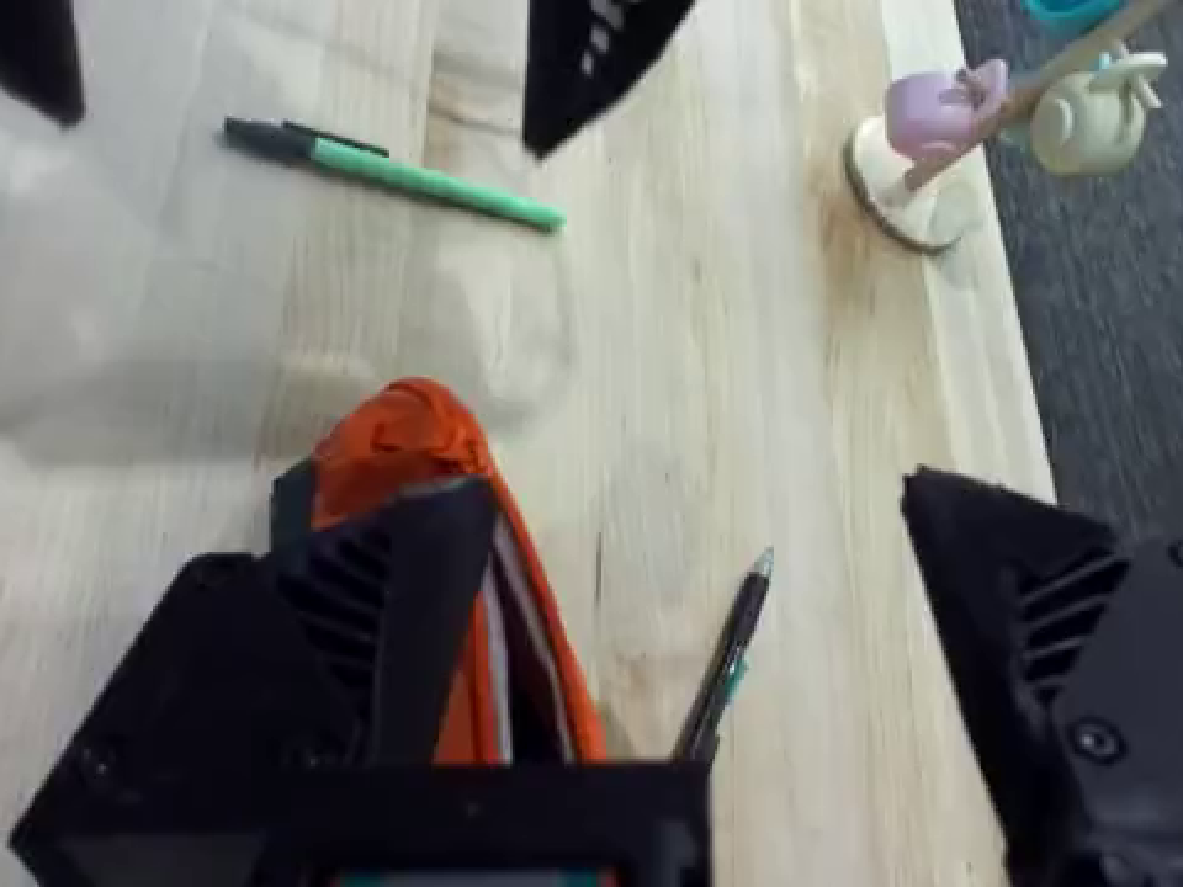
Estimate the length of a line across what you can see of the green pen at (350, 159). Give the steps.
Actual size ≈ 14.2 cm
Opposite edges: (226, 127), (560, 213)
Size in the image = √((560 - 226)² + (213 - 127)²) = 345 px
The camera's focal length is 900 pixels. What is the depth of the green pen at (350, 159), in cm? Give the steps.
Distance from the camera = focal length · actual size / size in the image = 900 · 14.2 / 345 = 37.0 cm
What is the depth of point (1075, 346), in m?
2.28
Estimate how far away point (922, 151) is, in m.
0.54
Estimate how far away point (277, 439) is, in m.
0.33
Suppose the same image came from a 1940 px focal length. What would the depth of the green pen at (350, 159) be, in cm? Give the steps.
Distance from the camera = focal length · actual size / size in the image = 1940 · 14.2 / 345 = 79.8 cm
